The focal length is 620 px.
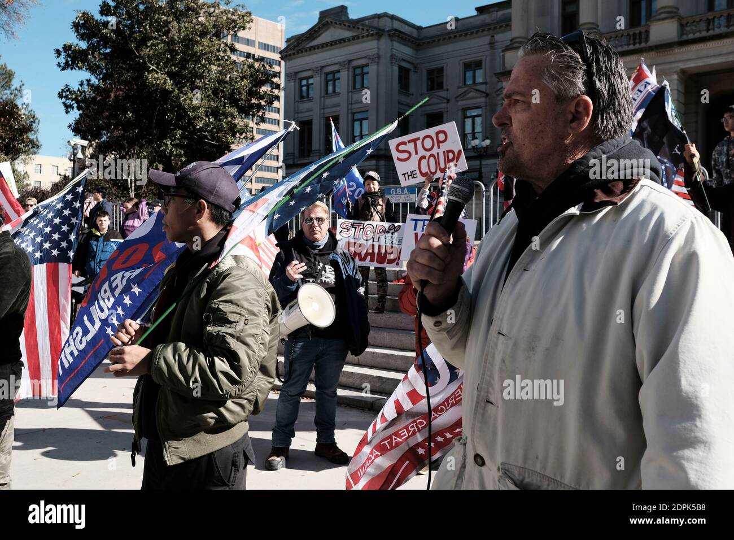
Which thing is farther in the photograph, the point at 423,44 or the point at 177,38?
the point at 423,44

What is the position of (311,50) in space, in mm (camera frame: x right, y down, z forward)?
(-4964, -19578, 55188)

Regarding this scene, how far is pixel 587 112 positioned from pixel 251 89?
27.4 meters

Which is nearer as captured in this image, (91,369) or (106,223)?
(91,369)

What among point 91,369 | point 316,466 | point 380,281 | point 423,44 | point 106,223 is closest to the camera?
point 91,369

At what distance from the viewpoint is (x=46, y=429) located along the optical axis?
21.6ft

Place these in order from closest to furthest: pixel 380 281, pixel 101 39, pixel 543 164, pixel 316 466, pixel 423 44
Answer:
pixel 543 164
pixel 316 466
pixel 380 281
pixel 101 39
pixel 423 44

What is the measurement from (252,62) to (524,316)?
28481mm

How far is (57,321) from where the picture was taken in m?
5.35

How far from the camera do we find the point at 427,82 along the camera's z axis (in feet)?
174

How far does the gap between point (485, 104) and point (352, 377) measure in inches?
1726

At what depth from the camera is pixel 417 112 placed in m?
51.2

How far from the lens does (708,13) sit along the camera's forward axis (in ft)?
86.5

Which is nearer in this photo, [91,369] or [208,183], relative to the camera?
[208,183]

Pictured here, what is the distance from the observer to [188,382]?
8.09 ft

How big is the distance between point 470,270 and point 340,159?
2.38m

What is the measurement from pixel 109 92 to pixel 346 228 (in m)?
19.1

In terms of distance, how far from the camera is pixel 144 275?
4680 mm

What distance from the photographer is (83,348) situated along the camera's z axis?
169 inches

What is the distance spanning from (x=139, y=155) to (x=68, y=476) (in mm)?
21321

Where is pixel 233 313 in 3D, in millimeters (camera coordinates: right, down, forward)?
(-555, 182, 2570)

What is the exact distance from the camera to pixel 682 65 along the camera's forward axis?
86.6ft

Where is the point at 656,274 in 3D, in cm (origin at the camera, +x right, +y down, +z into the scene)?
(62, 1, 133)
